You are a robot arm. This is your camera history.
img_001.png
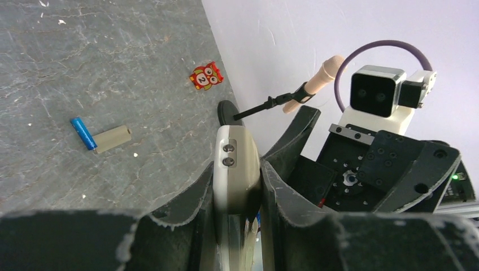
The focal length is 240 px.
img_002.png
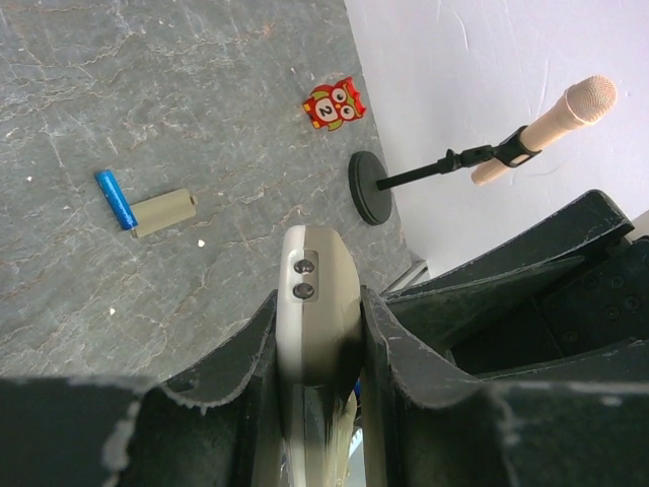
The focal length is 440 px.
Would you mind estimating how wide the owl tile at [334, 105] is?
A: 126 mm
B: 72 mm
B
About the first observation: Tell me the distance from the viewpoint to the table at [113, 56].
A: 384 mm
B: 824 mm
A
